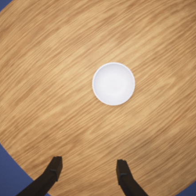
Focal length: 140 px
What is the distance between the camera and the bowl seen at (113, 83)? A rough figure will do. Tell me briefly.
About 380 mm.
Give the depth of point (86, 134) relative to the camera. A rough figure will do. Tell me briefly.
Roughly 407 mm.
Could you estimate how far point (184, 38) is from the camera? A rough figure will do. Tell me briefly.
364 mm, roughly.
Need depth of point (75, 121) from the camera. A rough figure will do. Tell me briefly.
400 mm or so.
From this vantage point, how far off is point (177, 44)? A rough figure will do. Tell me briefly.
Maybe 368 mm.
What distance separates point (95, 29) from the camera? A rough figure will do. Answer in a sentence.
It's roughly 358 mm from the lens.
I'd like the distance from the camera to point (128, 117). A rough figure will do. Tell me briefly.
Maybe 402 mm.
